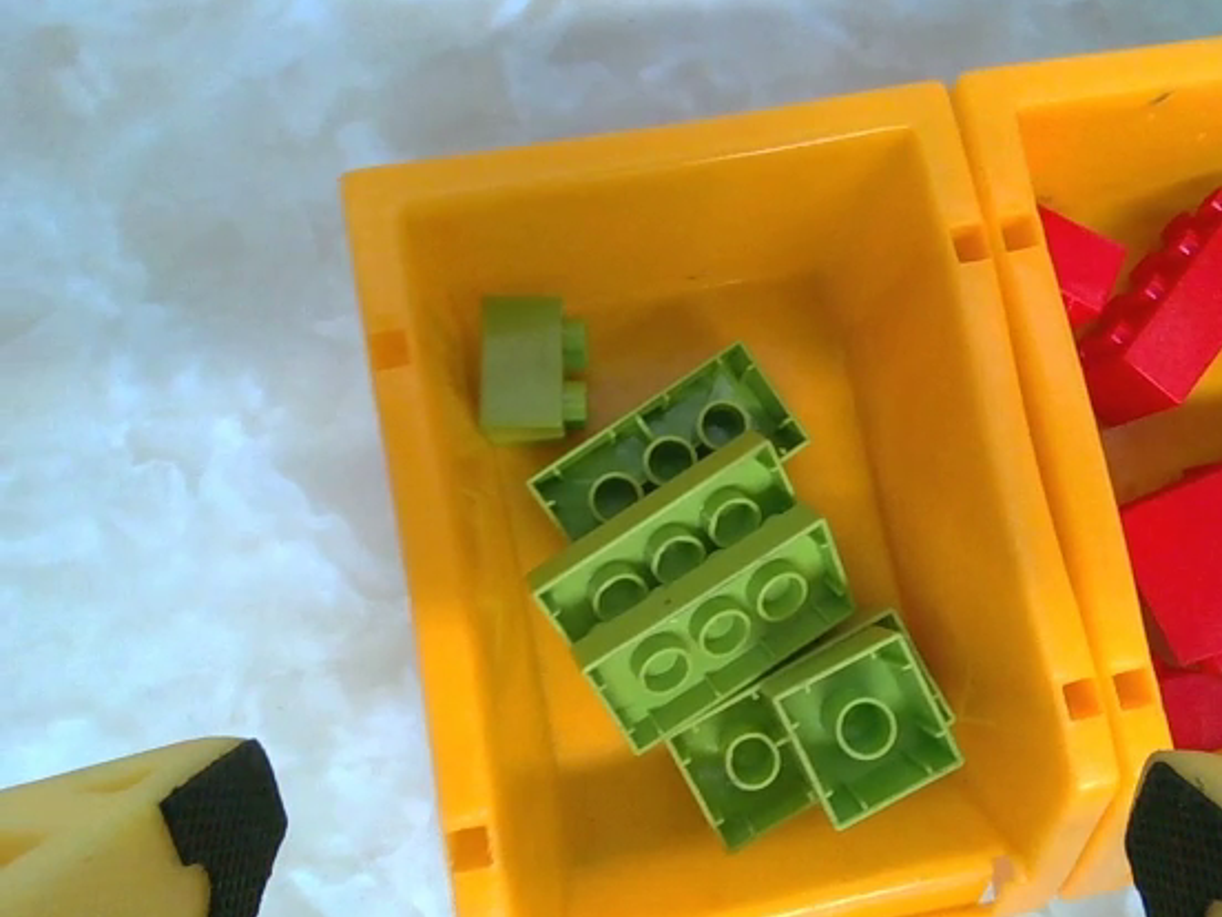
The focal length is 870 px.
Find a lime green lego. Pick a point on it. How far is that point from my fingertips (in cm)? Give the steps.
Where the fingertips would meet: at (701, 790), depth ≈ 9.4 cm
Lime green lego: at (725, 399), depth ≈ 21.8 cm
Ahead = object depth - fingertip depth = 21.8 - 9.4 = 12.4 cm
Right of the fingertips ≈ 0.7 cm
Down from the fingertips ≈ -5.2 cm
Total distance = sqrt(ahead^2 + right^2 + down^2) = sqrt(12.4^2 + 0.7^2 + (-5.2)^2) = 13.5 cm
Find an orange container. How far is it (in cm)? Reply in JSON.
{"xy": [813, 233], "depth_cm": 21.5}
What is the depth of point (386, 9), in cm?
24.8
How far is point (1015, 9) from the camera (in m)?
0.262
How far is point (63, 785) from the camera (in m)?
0.078
